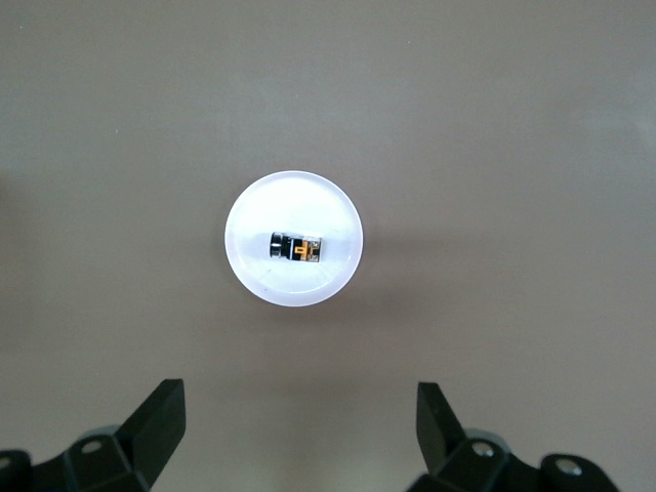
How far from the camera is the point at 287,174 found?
20.77 inches

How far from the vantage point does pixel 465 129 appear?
0.535 meters

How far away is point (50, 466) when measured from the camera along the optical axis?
0.344 ft

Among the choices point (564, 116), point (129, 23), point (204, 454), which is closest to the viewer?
point (129, 23)

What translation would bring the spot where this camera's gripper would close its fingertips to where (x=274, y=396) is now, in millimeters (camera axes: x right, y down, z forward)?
(-73, 162, 427)

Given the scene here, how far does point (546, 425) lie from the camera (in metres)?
0.612

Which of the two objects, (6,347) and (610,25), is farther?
(6,347)

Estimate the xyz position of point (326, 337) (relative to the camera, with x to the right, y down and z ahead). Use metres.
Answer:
(-0.006, 0.131, 0.578)

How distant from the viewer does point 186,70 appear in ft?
1.673

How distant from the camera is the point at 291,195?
0.539 metres

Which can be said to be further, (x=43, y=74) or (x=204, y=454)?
(x=204, y=454)

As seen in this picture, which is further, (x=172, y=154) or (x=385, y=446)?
(x=385, y=446)

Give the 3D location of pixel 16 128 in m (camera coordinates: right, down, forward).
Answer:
(-0.411, -0.156, 0.515)

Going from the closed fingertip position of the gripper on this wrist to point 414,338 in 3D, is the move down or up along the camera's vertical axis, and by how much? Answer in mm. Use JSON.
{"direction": "down", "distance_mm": 74}

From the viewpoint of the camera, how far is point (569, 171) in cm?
54.9

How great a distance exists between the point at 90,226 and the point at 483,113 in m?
0.556

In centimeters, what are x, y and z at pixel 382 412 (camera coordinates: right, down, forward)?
(8.0, 25.1, 60.0)

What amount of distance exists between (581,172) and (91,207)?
67.8 cm

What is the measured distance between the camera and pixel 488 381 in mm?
598

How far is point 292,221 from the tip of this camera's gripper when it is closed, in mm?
396

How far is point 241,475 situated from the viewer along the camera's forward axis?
61.0 centimetres

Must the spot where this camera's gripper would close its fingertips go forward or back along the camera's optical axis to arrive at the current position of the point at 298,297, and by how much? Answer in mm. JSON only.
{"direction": "forward", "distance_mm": 392}

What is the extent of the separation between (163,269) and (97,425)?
26.6 centimetres

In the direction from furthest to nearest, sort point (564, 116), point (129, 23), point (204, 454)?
point (204, 454) → point (564, 116) → point (129, 23)

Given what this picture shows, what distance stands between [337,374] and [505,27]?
1.738 ft

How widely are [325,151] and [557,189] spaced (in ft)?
1.079

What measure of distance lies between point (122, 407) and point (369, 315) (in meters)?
0.392
